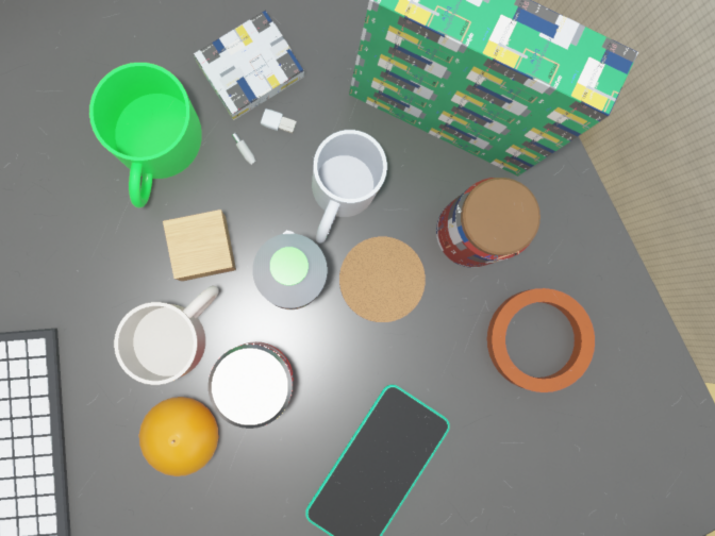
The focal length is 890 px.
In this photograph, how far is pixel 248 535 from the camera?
2.877 feet

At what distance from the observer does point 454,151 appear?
91.4cm

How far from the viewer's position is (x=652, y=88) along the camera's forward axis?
118.9 cm

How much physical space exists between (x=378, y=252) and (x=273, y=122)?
16.7 centimetres

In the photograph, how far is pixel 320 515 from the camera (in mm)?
875

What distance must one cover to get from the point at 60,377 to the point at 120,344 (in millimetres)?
101

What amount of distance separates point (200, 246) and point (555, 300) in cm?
35.2

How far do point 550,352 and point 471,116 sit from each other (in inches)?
10.41

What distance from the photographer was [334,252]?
2.952ft

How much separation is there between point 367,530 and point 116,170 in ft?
1.433

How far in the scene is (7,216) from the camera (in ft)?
2.888

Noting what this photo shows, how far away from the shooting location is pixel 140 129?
35.06 inches

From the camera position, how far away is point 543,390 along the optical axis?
881 mm

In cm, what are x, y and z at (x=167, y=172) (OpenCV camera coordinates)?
(-18.7, -9.4, 87.1)

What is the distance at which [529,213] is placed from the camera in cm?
77.4

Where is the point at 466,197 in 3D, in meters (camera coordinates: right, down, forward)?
(0.095, -0.062, 0.781)

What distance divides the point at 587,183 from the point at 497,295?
0.487ft

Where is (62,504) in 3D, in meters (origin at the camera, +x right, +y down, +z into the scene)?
(-0.286, 0.229, 0.853)
